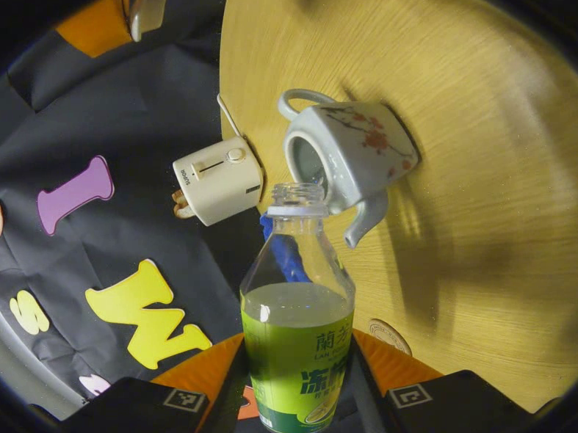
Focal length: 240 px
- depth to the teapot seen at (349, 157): 11.5 cm
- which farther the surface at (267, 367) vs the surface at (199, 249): The surface at (199, 249)
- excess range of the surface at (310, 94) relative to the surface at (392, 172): 2.5 cm
